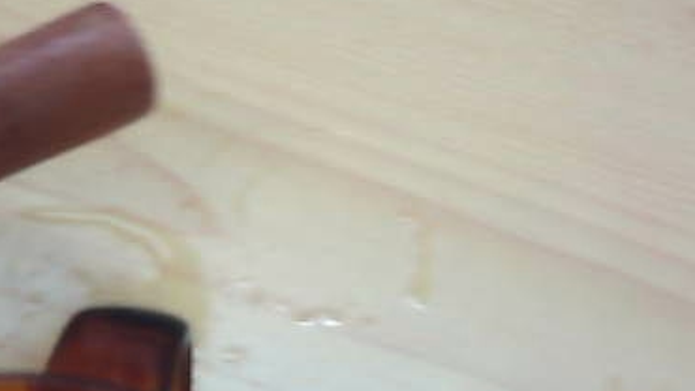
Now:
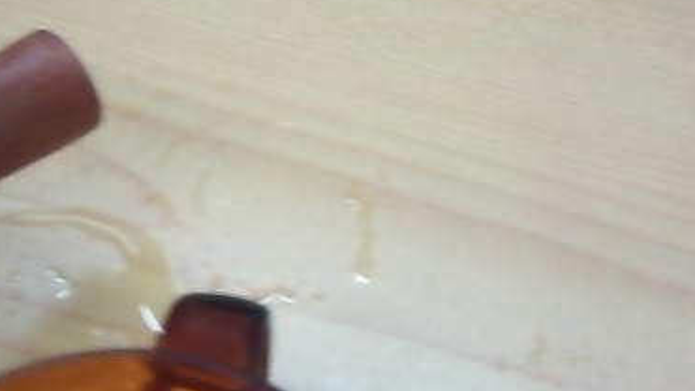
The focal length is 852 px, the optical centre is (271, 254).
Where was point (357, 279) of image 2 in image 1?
[412, 304]
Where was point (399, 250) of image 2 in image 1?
[458, 276]
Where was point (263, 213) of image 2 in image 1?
[312, 225]
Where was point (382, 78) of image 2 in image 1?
[442, 91]
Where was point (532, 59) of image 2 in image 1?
[603, 83]
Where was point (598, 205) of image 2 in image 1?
[676, 242]
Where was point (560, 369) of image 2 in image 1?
out of view
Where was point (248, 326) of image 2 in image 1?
moved
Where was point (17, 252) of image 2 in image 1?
[42, 250]
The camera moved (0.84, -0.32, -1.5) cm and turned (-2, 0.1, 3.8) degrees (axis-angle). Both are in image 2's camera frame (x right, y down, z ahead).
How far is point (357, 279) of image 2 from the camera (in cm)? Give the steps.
Match in image 1: (412, 304)
Lens distortion: small
With the camera's turn undone = (412, 304) rotated by (2, -0.1, -3.8) degrees = (412, 265)
Disparity in x = 412 - 357 = 55 px
Pixels from centre = 412 - 271 = 141 px
Depth = (focal length · move right - pixels from centre · move ahead) / disparity = (852 · 0.84 - 141 · (-1.5)) / 55 = (715.68 - (-211.5)) / 55 = 927.18 / 55 = 16.9 cm
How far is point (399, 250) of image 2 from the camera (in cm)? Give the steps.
Match in image 1: (458, 276)
Lens distortion: small
With the camera's turn undone = (458, 276) rotated by (2, -0.1, -3.8) degrees = (456, 234)
Disparity in x = 456 - 399 = 57 px
Pixels from centre = 456 - 271 = 185 px
Depth = (focal length · move right - pixels from centre · move ahead) / disparity = (852 · 0.84 - 185 · (-1.5)) / 57 = (715.68 - (-277.5)) / 57 = 993.18 / 57 = 17.4 cm
